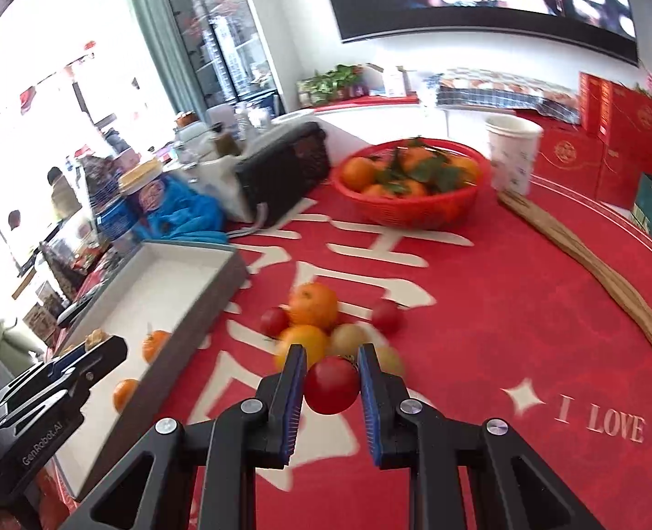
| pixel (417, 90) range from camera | 1.38 meters |
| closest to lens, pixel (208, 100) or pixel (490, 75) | pixel (490, 75) |
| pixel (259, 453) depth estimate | 0.06 meters |
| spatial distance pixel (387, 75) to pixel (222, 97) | 1.51 meters |
